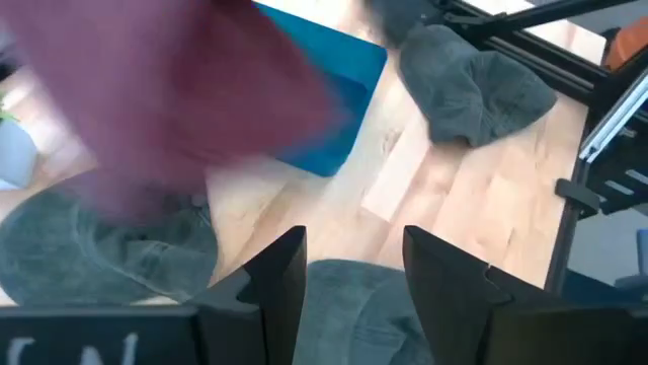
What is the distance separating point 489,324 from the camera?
0.059 meters

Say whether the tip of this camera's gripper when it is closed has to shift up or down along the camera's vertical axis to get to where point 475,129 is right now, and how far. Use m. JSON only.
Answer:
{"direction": "up", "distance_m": 0.097}

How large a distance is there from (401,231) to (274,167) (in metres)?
0.186

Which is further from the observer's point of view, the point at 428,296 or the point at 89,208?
the point at 89,208

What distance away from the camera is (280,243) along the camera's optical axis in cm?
9.0

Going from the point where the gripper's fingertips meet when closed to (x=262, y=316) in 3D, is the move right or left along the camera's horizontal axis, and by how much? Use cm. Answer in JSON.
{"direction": "left", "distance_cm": 2.2}

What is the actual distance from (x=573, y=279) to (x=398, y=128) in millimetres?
311

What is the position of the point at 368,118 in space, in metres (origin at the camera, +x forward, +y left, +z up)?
(0.493, -0.062, 0.102)

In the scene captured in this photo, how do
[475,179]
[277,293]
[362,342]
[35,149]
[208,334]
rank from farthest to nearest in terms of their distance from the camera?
[475,179] > [35,149] > [362,342] > [277,293] > [208,334]

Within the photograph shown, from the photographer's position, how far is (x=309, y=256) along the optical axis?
39.7 cm

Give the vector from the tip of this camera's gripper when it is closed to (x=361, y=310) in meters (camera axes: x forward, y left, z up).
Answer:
(0.219, -0.025, -0.106)

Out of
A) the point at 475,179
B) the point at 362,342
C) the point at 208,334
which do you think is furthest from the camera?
the point at 475,179

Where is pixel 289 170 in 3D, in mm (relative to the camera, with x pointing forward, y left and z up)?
(437, 50, 20)

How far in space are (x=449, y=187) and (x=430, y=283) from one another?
410 millimetres

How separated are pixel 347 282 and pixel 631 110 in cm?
47.1

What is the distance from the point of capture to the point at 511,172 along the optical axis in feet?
1.614

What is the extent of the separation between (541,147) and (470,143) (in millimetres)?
134

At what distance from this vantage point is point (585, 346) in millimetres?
40

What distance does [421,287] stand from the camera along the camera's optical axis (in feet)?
0.293

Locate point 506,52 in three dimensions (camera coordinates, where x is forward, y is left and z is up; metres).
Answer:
(0.584, -0.323, 0.240)

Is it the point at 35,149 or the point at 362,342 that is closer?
the point at 362,342

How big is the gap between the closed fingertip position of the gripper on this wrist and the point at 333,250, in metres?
0.300

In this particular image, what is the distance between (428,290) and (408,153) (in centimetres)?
41.1

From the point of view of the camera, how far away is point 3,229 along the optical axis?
32.8cm

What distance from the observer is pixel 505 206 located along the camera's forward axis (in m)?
0.466

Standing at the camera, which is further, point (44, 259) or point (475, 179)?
point (475, 179)

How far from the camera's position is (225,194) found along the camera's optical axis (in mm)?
411
